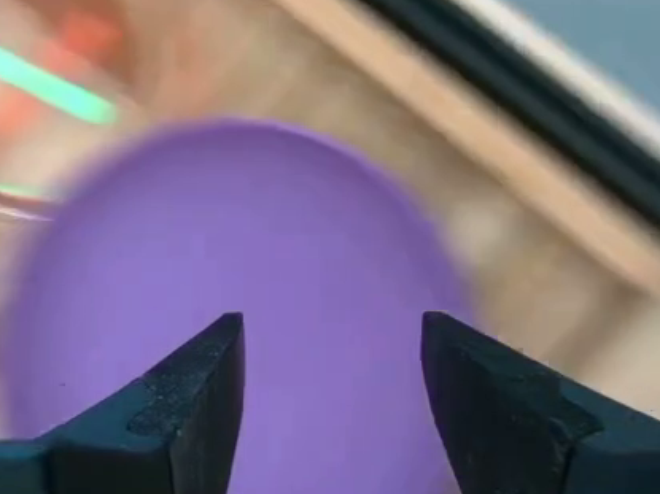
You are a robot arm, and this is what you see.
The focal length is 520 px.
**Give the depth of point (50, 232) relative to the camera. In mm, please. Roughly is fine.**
Approximately 211mm

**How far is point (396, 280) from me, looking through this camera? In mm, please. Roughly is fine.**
Approximately 226mm

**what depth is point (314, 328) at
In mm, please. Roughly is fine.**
Approximately 229mm

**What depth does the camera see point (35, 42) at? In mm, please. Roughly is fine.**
Approximately 247mm

